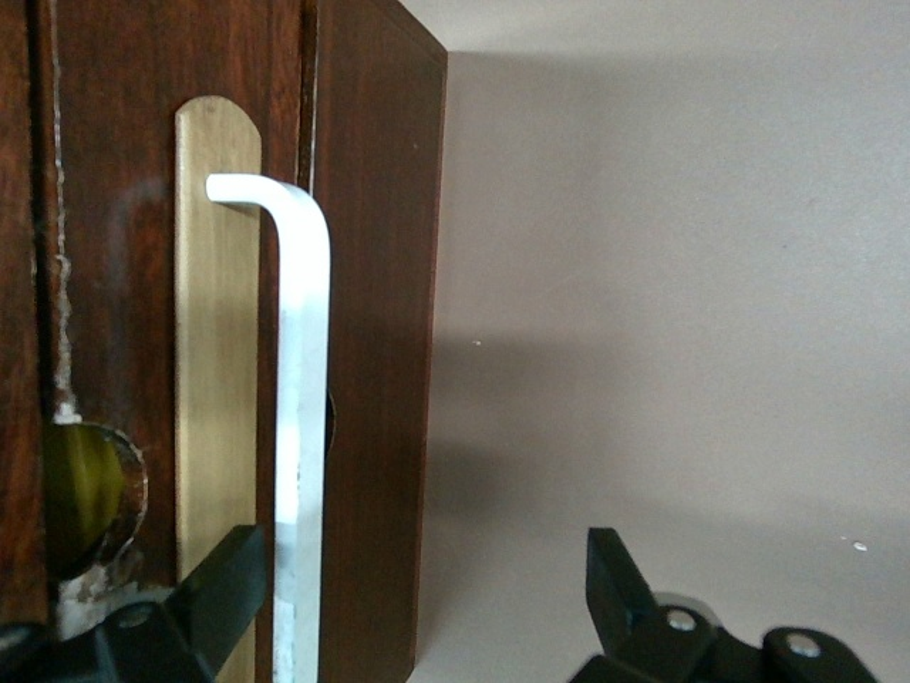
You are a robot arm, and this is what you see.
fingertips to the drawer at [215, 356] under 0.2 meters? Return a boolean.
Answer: true
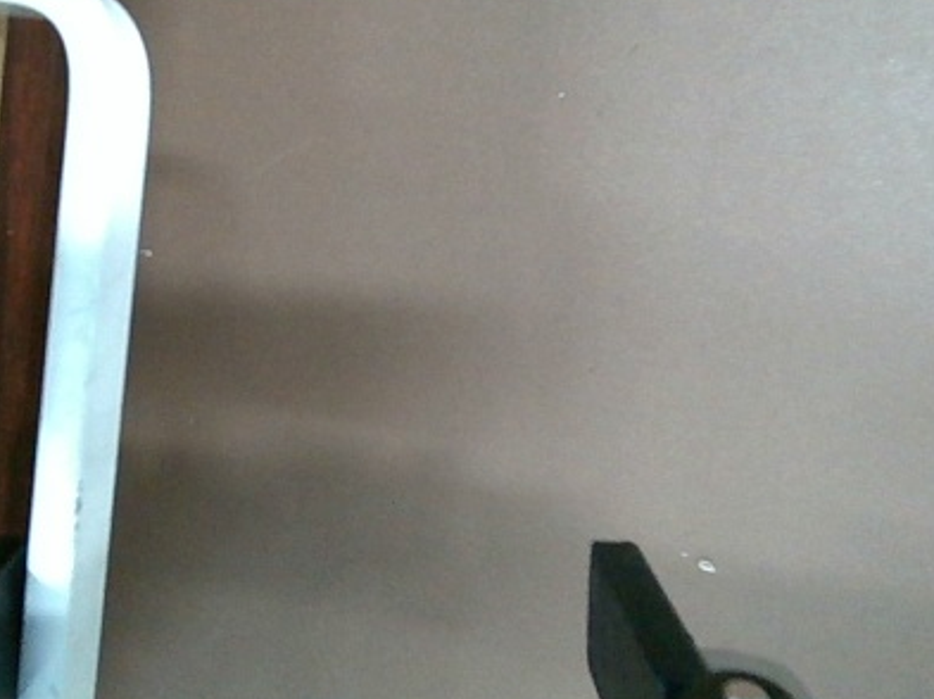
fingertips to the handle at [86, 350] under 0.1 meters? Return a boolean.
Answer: true
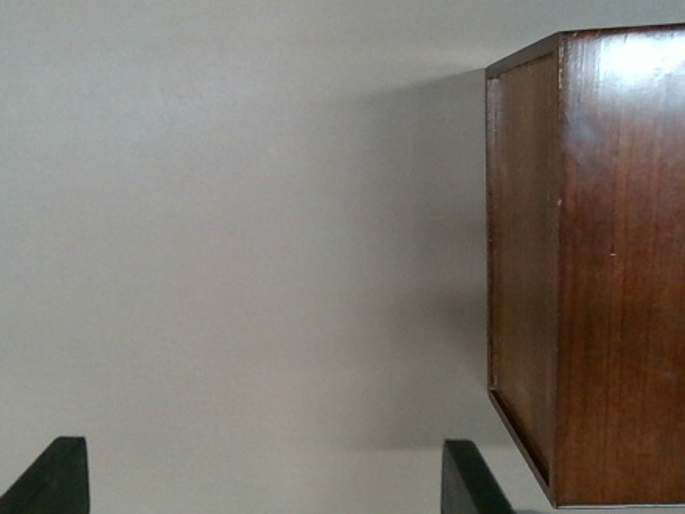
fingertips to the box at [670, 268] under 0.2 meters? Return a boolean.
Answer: false
